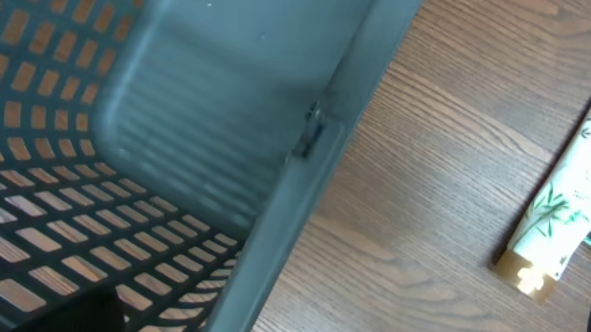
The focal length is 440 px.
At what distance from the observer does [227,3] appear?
1.522ft

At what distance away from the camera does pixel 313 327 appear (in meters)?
0.44

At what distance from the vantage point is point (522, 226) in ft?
1.22

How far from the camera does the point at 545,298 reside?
0.36 meters

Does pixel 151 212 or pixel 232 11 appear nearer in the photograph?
pixel 151 212

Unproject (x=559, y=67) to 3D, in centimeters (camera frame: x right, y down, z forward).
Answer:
(24.9, -9.4, 38.7)

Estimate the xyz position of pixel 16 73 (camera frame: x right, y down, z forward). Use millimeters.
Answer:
(-219, -74, 375)

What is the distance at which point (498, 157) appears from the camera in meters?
0.40

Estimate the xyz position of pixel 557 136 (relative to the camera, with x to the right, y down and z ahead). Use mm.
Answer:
(247, -28, 387)

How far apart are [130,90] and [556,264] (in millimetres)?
449

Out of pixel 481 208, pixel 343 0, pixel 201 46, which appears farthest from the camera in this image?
pixel 201 46

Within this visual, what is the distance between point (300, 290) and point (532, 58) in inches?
12.61

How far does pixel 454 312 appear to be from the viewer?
0.41 meters

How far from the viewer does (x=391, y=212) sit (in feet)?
1.39

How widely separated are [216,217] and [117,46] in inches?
7.86

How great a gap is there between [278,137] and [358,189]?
96 millimetres

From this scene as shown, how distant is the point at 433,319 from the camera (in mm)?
414

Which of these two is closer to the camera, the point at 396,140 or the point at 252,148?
the point at 396,140

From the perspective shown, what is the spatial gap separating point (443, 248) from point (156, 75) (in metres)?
0.34

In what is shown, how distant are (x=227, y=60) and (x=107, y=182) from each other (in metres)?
0.17

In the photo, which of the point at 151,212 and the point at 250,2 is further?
the point at 250,2

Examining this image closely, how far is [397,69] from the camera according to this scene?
0.42 m

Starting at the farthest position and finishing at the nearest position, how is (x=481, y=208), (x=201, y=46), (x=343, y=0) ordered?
(x=201, y=46) > (x=343, y=0) > (x=481, y=208)
